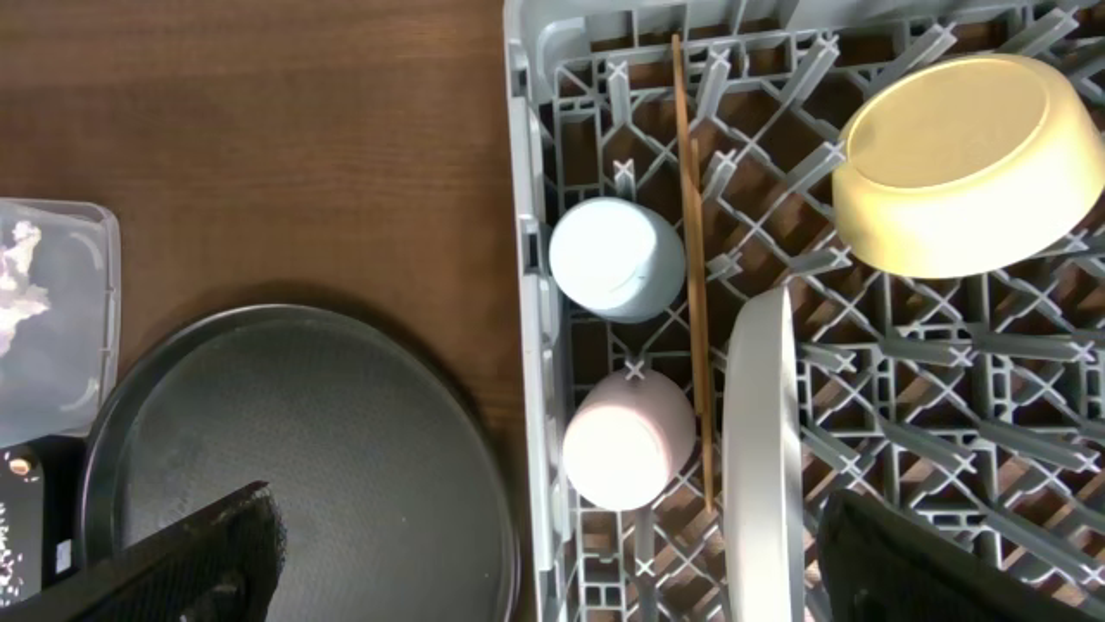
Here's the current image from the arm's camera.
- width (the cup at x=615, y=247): 0.060m
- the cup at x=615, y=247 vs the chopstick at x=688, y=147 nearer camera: the cup
